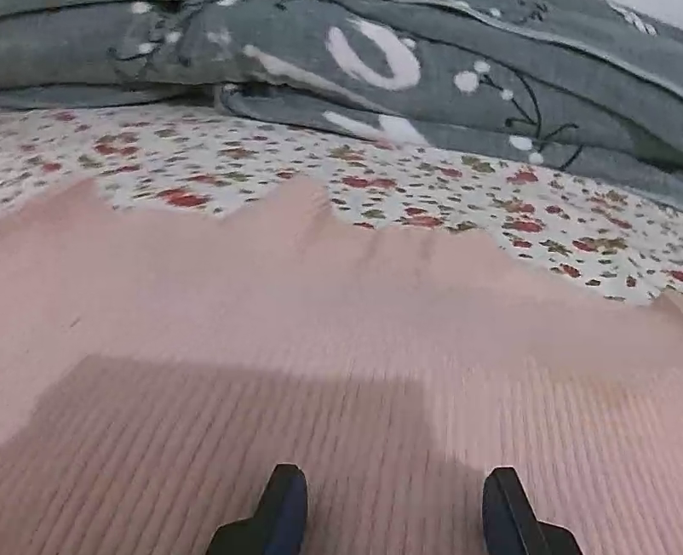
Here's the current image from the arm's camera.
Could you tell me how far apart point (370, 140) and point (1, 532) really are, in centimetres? Close to 45.2 cm.
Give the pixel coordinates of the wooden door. I can't find the wooden door in this picture.
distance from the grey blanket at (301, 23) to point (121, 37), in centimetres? About 19.9 cm, straight-line.
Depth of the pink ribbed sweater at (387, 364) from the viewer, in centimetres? Somewhere near 17.0 cm.
